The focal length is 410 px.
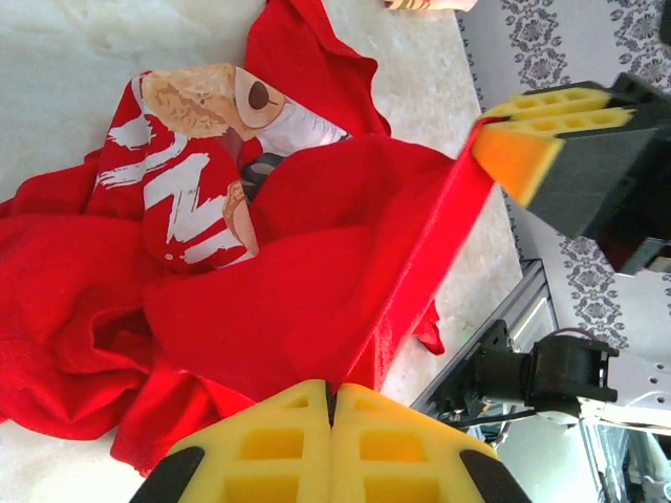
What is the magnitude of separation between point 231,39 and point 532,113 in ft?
0.792

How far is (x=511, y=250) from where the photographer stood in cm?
66.1

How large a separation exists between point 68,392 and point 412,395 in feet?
1.089

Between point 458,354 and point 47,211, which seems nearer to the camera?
point 47,211

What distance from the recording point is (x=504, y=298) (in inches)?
24.65

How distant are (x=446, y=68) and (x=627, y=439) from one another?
1037mm

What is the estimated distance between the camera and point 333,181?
0.760ft

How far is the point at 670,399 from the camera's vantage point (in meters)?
0.382

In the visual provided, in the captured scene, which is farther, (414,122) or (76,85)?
(414,122)

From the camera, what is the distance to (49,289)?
0.665 ft

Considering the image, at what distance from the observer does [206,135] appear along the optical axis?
0.758ft

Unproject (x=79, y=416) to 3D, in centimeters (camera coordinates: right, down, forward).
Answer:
(-12.3, 8.0, 20.1)

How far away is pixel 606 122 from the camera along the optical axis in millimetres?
181

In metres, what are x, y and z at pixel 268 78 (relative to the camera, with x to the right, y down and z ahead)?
(-0.046, -0.136, 0.317)

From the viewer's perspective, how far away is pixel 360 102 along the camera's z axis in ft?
1.299

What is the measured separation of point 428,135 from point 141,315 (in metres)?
0.411

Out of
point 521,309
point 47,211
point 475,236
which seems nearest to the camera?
point 47,211
